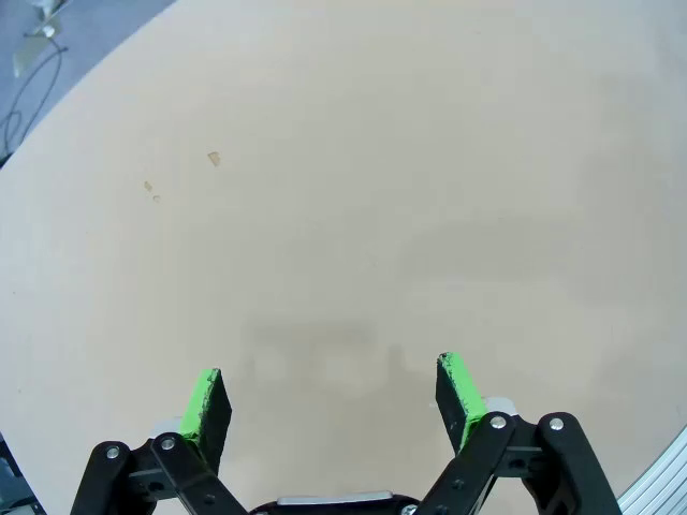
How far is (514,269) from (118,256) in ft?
0.973

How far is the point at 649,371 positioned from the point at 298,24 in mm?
401

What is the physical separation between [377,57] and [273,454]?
30.5cm

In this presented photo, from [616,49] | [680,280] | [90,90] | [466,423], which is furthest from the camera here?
[90,90]

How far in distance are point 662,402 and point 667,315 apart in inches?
2.82

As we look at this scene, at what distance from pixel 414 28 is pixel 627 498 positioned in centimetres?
42.6

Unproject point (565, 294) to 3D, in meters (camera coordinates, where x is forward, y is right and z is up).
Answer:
(0.242, 0.155, -0.022)

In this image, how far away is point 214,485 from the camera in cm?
7.8

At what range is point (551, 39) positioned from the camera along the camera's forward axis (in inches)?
10.36

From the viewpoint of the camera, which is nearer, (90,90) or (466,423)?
(466,423)

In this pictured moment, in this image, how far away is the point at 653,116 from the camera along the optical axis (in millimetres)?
248

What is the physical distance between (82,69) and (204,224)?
1849mm

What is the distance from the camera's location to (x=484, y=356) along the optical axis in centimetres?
24.3

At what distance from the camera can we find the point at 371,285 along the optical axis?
0.255m

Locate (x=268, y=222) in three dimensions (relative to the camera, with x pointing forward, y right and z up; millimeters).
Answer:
(266, -52, 28)

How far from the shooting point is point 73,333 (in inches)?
10.74

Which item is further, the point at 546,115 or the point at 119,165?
the point at 119,165

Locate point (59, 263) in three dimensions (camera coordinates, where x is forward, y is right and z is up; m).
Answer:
(0.281, -0.252, 0.000)

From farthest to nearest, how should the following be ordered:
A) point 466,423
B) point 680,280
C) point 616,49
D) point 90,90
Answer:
point 90,90
point 616,49
point 680,280
point 466,423

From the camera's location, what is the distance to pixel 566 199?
0.248 m

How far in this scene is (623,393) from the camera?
0.750ft

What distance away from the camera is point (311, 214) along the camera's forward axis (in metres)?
0.264

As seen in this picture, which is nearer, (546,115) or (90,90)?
(546,115)
